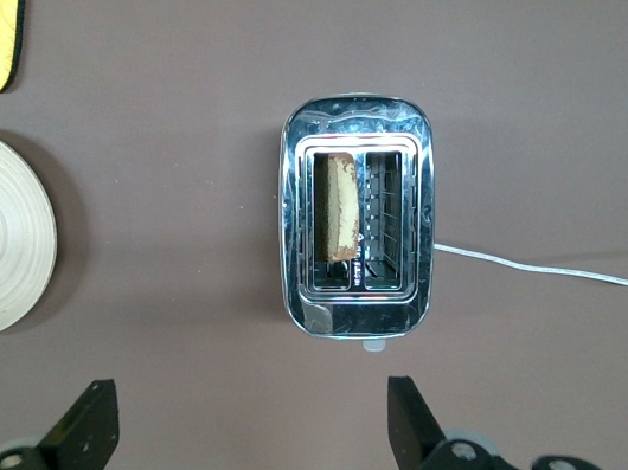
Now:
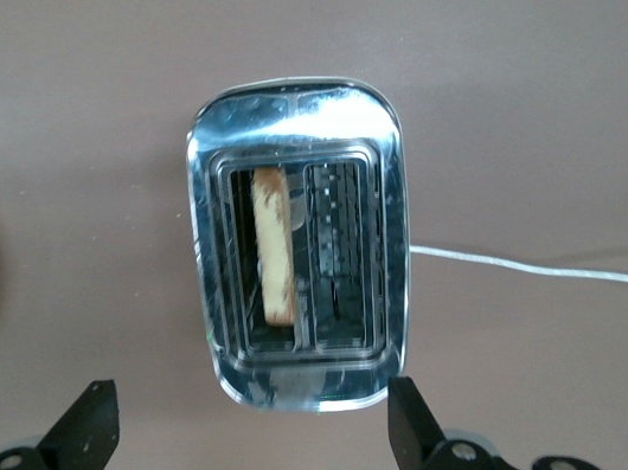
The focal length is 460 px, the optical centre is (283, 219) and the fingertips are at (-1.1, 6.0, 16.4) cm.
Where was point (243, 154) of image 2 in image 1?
[324, 141]
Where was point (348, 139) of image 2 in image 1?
[397, 136]
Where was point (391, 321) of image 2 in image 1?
[421, 269]
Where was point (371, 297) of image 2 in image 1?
[407, 250]
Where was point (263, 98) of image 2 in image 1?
[341, 104]
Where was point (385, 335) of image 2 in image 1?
[416, 281]
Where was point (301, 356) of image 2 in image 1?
[353, 294]
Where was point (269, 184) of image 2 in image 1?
[345, 158]
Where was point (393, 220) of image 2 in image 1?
[426, 194]
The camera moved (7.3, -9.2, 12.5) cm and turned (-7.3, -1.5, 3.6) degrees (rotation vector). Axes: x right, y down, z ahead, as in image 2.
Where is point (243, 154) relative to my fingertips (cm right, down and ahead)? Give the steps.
In image 1: (324, 141)
Lens distortion: small
With the camera's turn undone = (324, 141) rotated by (7.3, 1.5, -3.6) degrees = (331, 76)
Parallax in x = 331 - 243 = 88 px
Pixels from centre = 331 - 283 = 48 px
Depth = (focal length × move right - pixels from centre × move ahead) / parallax = (460 × 7.3 - 48 × 12.5) / 88 = (3358 - 600) / 88 = 2758 / 88 = 31.3 cm
Right of the camera = (x - centre x) × depth / focal length = (243 - 283) × 31.3 / 460 = -2.7 cm
Down from the camera = (y - centre y) × depth / focal length = (154 - 219) × 31.3 / 460 = -4.4 cm
Offset = (right, down, depth) - fingertips = (-2.7, -4.4, 31.3) - (-1.1, 6.0, 16.4) = (-1.6, -10.4, 14.9) cm
Between the fingers? no
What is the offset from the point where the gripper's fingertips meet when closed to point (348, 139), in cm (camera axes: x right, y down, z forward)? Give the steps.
In image 1: (397, 136)
Lens distortion: small
With the camera's turn undone = (397, 136) rotated by (7.3, 1.5, -3.6) degrees = (406, 65)
Parallax in y = 65 - 139 = -74 px
Pixels from centre = 65 - 219 = -154 px
Depth = (focal length × move down - pixels from centre × move ahead) / parallax = (460 × (-9.2) - (-154) × 12.5) / (-74) = (-4232 - (-1925)) / (-74) = -2307 / (-74) = 31.2 cm
Right of the camera = (x - centre x) × depth / focal length = (348 - 283) × 31.2 / 460 = 4.4 cm
Down from the camera = (y - centre y) × depth / focal length = (139 - 219) × 31.2 / 460 = -5.4 cm
Offset = (right, down, depth) - fingertips = (4.4, -5.4, 31.2) - (-1.1, 6.0, 16.4) = (5.5, -11.4, 14.8) cm
Between the fingers? no
